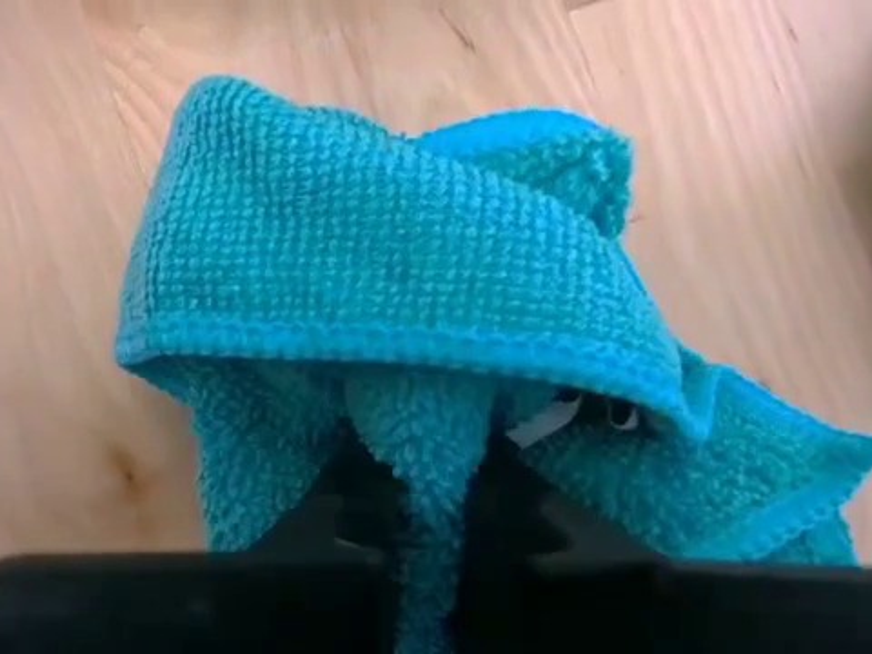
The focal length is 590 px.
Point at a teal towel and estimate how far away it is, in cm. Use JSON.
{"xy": [382, 278], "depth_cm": 7.6}
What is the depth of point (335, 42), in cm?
11.4
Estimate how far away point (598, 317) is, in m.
0.07
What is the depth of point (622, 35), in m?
0.12
